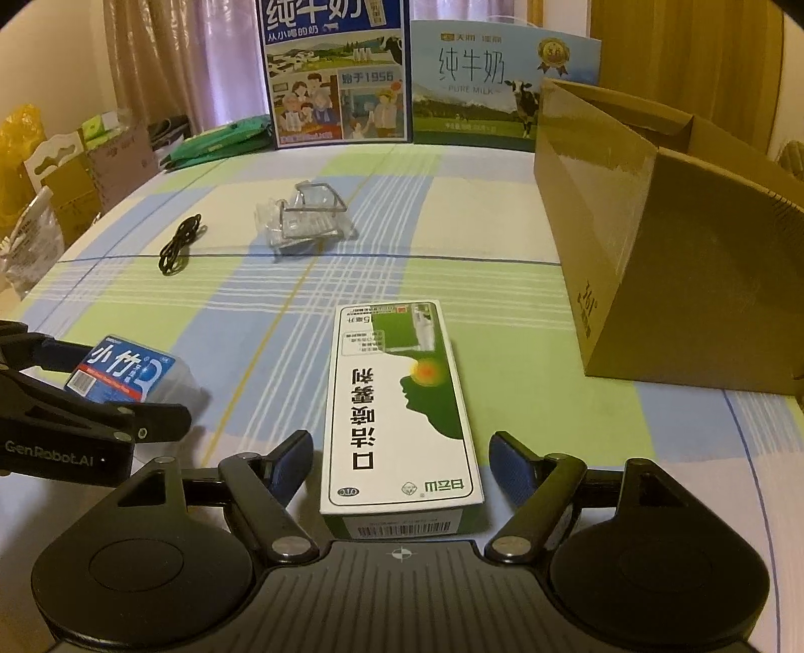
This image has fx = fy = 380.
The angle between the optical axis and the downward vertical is 47°.
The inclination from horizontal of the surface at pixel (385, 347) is 24°.
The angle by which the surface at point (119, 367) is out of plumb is 86°.
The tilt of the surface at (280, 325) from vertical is 90°.
